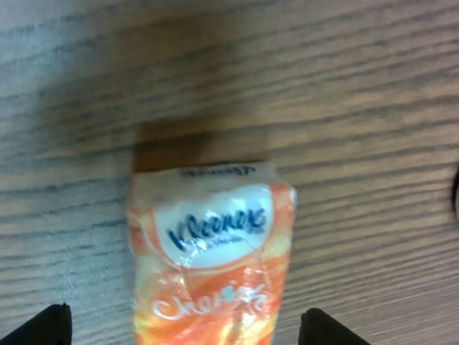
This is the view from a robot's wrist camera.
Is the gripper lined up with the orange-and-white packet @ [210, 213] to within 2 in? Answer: yep
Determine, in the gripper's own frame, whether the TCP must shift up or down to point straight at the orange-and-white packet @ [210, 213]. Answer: up
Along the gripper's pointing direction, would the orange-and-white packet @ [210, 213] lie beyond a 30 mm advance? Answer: nope
